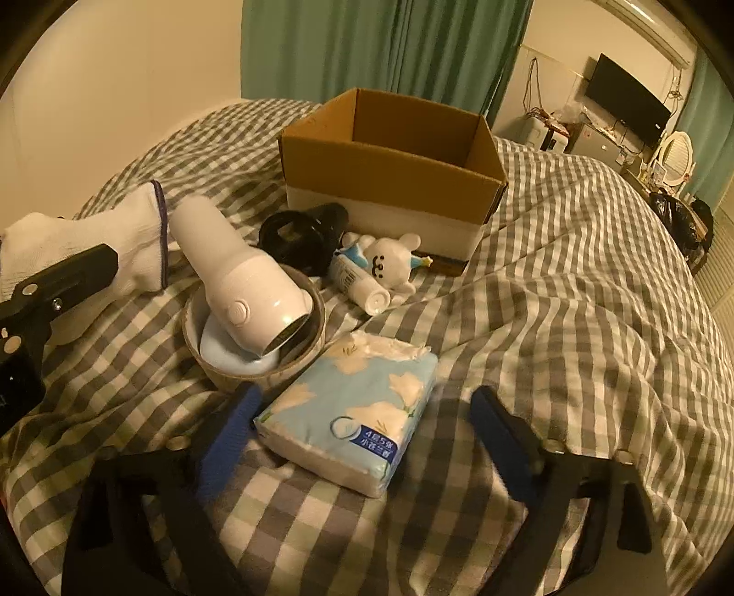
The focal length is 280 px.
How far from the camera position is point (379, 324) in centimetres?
17.3

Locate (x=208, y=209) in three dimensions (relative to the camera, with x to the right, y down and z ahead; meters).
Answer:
(-0.088, -0.055, 0.133)

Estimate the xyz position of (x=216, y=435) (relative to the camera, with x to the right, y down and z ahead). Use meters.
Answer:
(-0.045, 0.038, 0.070)

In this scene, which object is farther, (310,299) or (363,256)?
(363,256)

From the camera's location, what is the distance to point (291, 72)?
2.856 feet

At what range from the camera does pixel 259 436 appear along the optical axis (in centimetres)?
9.8

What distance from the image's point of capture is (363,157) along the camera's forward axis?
0.186m

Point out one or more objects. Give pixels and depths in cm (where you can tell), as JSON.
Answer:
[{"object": "open cardboard box", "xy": [390, 160], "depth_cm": 18.3}, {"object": "tube", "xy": [358, 284], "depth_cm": 18.6}, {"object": "white hair dryer", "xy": [242, 274], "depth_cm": 11.9}, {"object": "bowl", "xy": [257, 372]}, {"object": "light blue tissue pack", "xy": [358, 404], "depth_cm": 9.9}, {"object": "white plush toy", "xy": [390, 261], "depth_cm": 22.3}]

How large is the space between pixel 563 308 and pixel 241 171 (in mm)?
335

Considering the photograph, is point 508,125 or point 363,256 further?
point 508,125

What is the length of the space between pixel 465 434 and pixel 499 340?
6.6cm

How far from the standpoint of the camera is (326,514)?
7.8 cm

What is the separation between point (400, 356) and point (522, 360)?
0.247ft

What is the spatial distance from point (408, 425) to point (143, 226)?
0.146 m

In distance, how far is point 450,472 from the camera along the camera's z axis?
94mm

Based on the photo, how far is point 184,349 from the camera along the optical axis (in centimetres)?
13.8

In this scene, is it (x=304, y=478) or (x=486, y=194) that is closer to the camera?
(x=304, y=478)

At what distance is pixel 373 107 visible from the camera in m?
0.323
